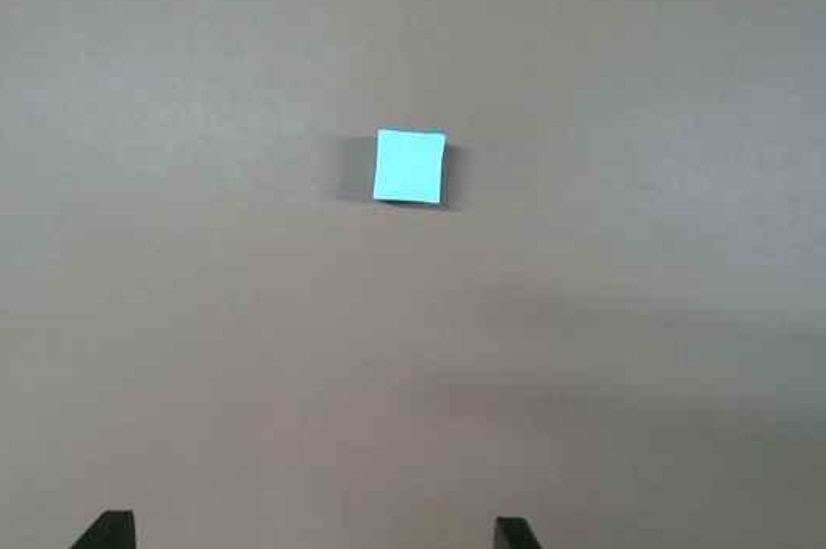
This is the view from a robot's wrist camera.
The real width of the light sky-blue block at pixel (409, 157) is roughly 2.2 in.
